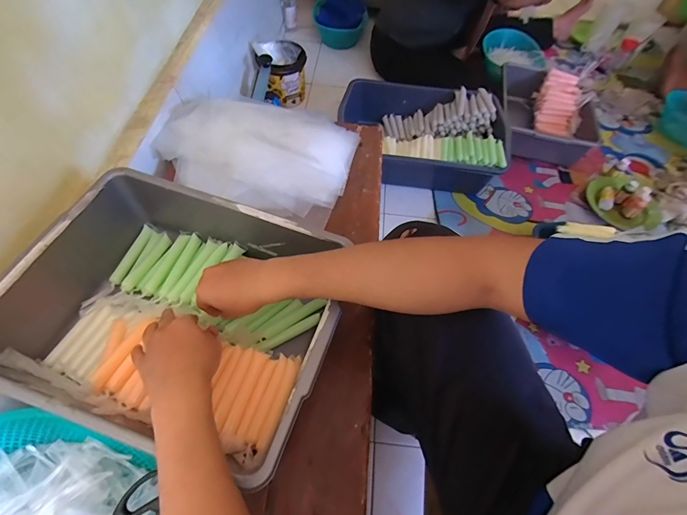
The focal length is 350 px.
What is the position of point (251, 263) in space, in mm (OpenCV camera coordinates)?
(-110, 8, 419)

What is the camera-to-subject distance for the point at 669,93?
4.706 feet

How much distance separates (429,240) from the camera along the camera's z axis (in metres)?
0.372

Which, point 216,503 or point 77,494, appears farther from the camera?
point 77,494

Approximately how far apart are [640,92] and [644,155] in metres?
0.409

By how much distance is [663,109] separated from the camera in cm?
142.3

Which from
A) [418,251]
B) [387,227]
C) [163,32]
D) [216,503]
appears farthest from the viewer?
[387,227]

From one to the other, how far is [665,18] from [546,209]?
1.593 metres

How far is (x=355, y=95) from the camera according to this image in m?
1.222

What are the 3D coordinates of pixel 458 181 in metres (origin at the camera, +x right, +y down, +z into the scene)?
(0.342, -0.227, 1.045)

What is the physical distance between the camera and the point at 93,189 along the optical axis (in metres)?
0.499

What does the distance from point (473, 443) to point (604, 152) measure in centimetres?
133.5

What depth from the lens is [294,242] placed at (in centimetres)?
49.9

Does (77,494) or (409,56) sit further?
(409,56)

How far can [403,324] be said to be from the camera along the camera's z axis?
0.441 m

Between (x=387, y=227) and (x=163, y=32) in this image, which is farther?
(x=387, y=227)

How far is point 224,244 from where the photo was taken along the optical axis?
1.804 feet

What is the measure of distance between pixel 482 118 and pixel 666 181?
0.657 m

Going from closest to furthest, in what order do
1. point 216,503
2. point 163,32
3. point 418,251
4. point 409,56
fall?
point 216,503
point 418,251
point 163,32
point 409,56

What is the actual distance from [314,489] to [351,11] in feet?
5.835

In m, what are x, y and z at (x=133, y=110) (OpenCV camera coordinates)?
(-0.419, -0.293, 0.701)

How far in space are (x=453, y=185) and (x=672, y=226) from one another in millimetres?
694

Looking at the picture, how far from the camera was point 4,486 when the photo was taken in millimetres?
370
